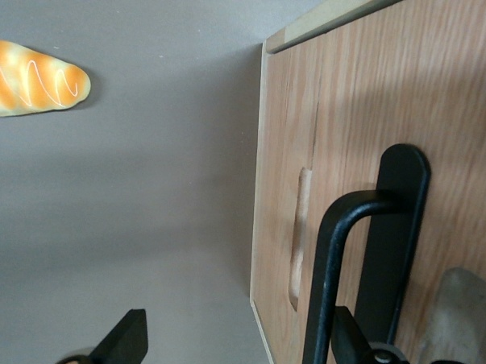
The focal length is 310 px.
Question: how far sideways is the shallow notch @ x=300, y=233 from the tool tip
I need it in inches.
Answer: right 1.8 inches

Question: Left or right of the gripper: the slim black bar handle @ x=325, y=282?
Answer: right

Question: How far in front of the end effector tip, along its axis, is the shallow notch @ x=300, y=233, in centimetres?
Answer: 9.2 centimetres

